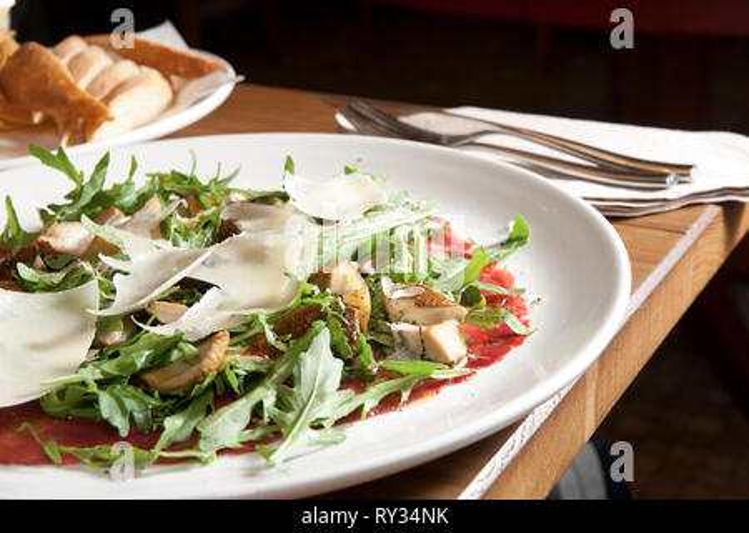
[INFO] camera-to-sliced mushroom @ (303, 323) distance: 54.4 cm
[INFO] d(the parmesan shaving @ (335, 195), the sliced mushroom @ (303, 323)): 8.7 cm
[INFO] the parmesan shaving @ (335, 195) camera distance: 61.4 cm
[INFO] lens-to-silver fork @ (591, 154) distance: 72.4 cm
